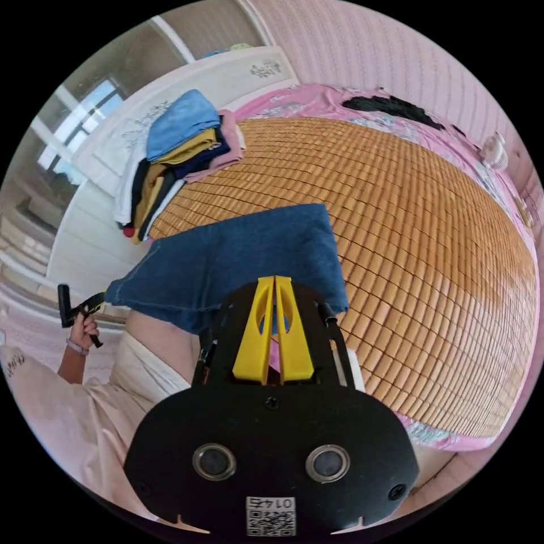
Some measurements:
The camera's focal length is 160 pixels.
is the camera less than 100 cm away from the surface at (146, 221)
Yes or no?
yes
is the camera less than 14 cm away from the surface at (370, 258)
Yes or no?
no
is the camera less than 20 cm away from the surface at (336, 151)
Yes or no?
no
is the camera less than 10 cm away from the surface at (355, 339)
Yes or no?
no
